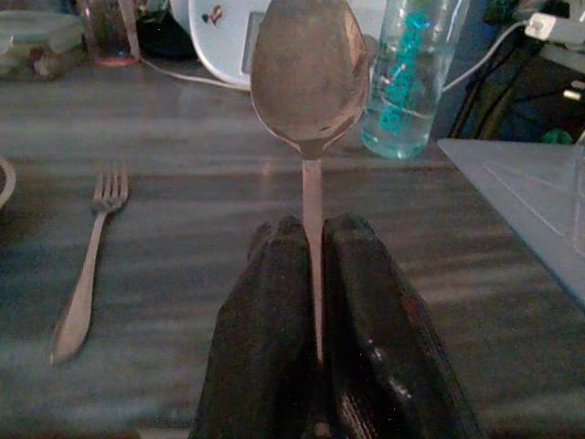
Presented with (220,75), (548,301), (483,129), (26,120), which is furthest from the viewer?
(483,129)

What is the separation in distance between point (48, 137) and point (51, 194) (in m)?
0.107

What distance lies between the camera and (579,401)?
166 mm

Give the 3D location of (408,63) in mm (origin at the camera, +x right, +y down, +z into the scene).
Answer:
(98, -126, 311)

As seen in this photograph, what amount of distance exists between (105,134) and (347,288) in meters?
0.355

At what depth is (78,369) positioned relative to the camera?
159 millimetres

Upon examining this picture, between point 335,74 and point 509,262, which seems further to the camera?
point 509,262

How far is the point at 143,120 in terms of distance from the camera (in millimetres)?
392

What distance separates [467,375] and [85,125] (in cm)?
38.5

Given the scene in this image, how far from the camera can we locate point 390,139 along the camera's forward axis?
350mm

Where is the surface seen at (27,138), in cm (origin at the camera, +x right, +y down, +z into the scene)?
(-23.8, -6.7, 33.3)

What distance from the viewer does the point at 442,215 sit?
0.285 m

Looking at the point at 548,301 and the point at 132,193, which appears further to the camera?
the point at 132,193

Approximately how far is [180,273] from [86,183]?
12.8 cm

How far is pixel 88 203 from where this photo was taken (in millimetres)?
257

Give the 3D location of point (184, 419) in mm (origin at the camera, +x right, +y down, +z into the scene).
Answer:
(-43, 83, 147)

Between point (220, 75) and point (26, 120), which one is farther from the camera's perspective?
point (220, 75)

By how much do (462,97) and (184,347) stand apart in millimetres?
709

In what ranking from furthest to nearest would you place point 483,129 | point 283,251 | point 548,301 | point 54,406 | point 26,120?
point 483,129
point 26,120
point 548,301
point 54,406
point 283,251

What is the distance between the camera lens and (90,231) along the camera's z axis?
0.232 metres

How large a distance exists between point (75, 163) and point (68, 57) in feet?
0.987

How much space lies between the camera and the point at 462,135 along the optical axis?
0.711 meters

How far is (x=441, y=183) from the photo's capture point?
330 millimetres
